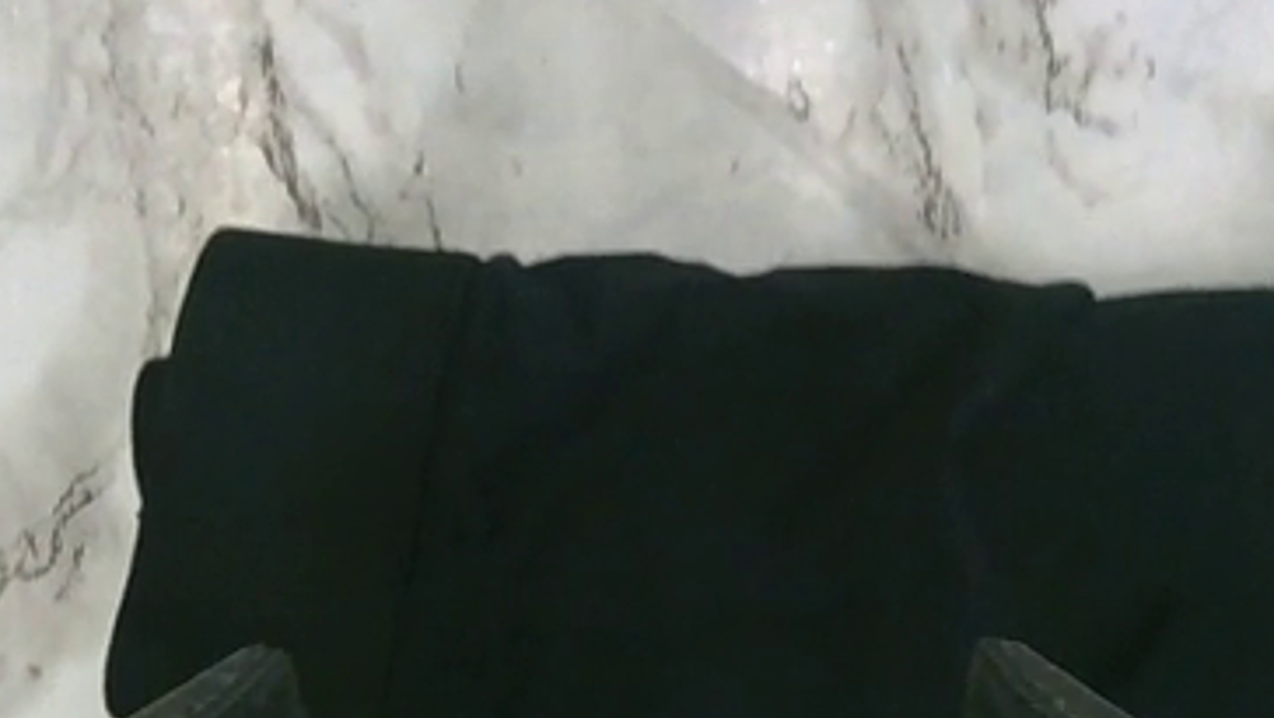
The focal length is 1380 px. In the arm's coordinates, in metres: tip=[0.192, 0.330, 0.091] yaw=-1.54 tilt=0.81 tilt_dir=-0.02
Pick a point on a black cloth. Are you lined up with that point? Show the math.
Black cloth: pixel (624, 548)
Where the gripper would land if lowered straight down: (626, 612)
Error right in the picture ≈ -0.001 m
Error up in the picture ≈ 0.009 m
Picture right, in the arm's axes = (cos(yaw), sin(yaw)) = (cos(-1.54), sin(-1.54)) = (0.031, -1.000)
Picture up, in the arm's axes = (-sin(yaw), cos(yaw)) = (1.000, 0.031)
Move = error right × picture right + error up × picture up = -0.001 × (0.031, -1.000) + 0.009 × (1.000, 0.031) = (0.009, 0.001) m
Target = tip + move = (0.192, 0.330) + (0.009, 0.001) = (0.201, 0.331) m
Length of the move = √(0.009² + 0.001²) = 0.009 m
Lined up (within 0.02 m)? 0.009 < 0.02, so yes
